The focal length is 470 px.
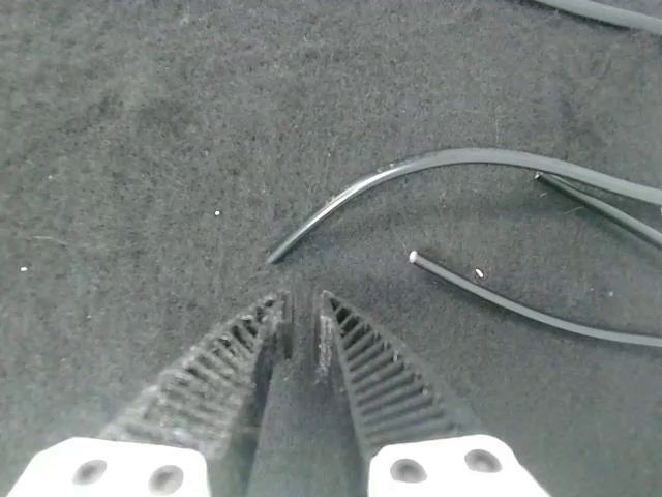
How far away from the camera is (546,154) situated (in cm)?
15.7

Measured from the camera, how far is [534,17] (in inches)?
6.30

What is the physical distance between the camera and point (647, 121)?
16.1cm

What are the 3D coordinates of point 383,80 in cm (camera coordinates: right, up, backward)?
(1.9, 5.4, -15.6)

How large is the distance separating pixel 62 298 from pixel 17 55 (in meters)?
0.081

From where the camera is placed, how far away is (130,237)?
138 millimetres

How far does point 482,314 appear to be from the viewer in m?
0.151

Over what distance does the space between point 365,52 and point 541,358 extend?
0.377 ft

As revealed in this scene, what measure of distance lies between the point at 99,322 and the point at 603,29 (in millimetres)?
188

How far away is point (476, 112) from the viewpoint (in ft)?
0.514

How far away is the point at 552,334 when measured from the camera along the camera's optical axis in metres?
0.152

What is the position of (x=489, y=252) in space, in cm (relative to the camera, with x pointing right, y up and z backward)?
(5.4, -0.3, -15.4)

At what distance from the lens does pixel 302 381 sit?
137 mm

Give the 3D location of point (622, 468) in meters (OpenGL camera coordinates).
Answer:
(0.094, -0.072, -0.149)

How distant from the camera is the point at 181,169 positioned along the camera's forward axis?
5.92 inches

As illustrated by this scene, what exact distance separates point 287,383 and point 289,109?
0.283 ft

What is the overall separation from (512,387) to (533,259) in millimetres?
42

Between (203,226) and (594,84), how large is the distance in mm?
138
